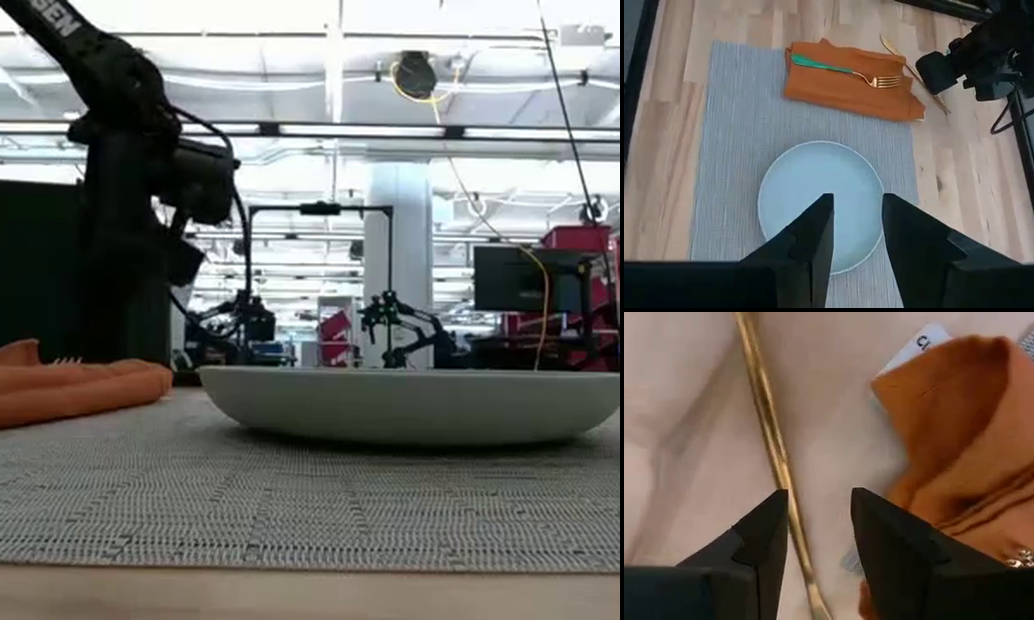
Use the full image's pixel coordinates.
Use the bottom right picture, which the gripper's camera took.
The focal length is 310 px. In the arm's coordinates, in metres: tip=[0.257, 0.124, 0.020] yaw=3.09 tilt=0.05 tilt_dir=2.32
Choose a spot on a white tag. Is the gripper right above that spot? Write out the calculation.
White tag: pixel (925, 345)
Going straight down, the gripper lands at: (815, 474)
Gap right in the image ≈ 0.038 m
Gap up in the image ≈ 0.052 m
Image right, in the arm's axes = (cos(yaw), sin(yaw)) = (cos(3.09), sin(3.09)) = (-0.999, 0.052)
Image up, in the arm's axes = (-sin(yaw), cos(yaw)) = (-0.052, -0.999)
Move = gap right × image right + gap up × image up = 0.038 × (-0.999, 0.052) + 0.052 × (-0.052, -0.999) = (-0.041, -0.050) m
Goal = tip + move = (0.257, 0.124) + (-0.041, -0.050) = (0.216, 0.074) m
Length of the move = √((-0.041)² + (-0.050)²) = 0.065 m
Lined up (within 0.02 m)? 0.065 ≥ 0.02, so no
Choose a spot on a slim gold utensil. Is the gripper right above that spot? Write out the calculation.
Slim gold utensil: pixel (767, 428)
Going straight down, the gripper lands at: (815, 474)
Gap right in the image ≈ -0.020 m
Gap up in the image ≈ 0.021 m
Image right, in the arm's axes = (cos(yaw), sin(yaw)) = (cos(3.09), sin(3.09)) = (-0.999, 0.052)
Image up, in the arm's axes = (-sin(yaw), cos(yaw)) = (-0.052, -0.999)
Move = gap right × image right + gap up × image up = -0.020 × (-0.999, 0.052) + 0.021 × (-0.052, -0.999) = (0.019, -0.022) m
Goal = tip + move = (0.257, 0.124) + (0.019, -0.022) = (0.276, 0.102) m
Length of the move = √(0.019² + (-0.022)²) = 0.029 m
Lined up (within 0.02 m)? 0.029 ≥ 0.02, so no
